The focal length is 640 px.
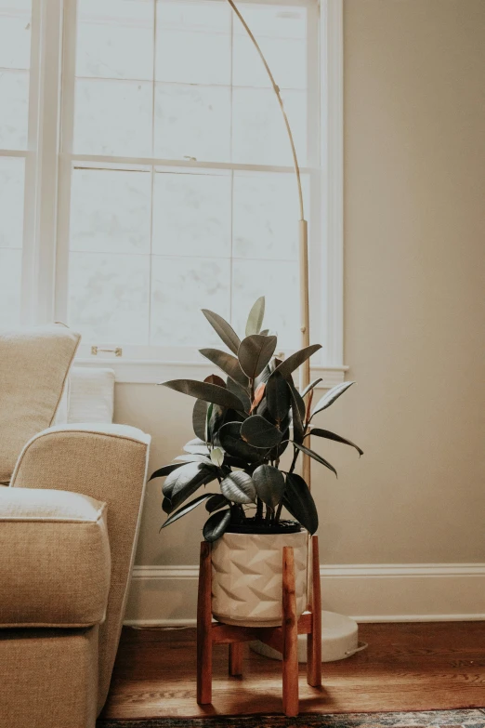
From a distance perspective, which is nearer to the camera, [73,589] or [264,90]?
[73,589]

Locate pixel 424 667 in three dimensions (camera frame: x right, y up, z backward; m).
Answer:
(0.53, -0.88, -1.86)

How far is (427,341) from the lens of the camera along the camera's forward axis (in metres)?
2.54

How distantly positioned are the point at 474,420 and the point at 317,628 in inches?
46.5

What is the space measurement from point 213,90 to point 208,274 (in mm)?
766

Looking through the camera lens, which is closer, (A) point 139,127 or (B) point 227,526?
(B) point 227,526

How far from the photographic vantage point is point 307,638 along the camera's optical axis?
6.03 feet

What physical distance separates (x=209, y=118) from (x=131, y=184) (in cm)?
42

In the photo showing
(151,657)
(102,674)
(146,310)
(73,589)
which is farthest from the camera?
(146,310)

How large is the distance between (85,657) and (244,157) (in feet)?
6.63

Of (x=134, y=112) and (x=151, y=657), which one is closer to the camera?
(x=151, y=657)

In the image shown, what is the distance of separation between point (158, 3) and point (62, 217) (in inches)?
38.8

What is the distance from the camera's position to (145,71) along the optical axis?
261 centimetres

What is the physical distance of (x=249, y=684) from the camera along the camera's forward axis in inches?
68.1

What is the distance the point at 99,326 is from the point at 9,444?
36.6 inches

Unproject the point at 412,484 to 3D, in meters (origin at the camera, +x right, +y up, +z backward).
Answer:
(0.65, -0.47, -2.48)

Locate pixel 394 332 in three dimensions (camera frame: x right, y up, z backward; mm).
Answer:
(599, 125, -2531)

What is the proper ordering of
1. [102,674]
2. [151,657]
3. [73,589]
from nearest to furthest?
[73,589], [102,674], [151,657]

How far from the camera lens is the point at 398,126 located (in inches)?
102

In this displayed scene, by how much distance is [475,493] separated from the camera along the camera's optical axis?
2.50 m

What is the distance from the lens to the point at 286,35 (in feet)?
8.87

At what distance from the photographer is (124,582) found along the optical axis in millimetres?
1413

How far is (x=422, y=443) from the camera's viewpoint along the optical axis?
2.50m
